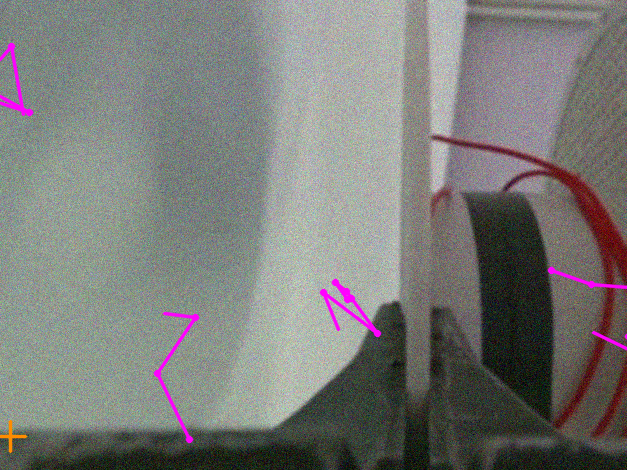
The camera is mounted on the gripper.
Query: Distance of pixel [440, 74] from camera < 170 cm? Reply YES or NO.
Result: YES.
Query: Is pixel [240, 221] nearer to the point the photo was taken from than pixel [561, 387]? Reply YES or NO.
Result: NO.
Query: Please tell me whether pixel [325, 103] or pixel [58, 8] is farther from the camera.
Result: Pixel [325, 103].
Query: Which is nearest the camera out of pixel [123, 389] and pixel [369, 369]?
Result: Pixel [369, 369].
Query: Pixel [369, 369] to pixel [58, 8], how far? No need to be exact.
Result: About 12 cm.
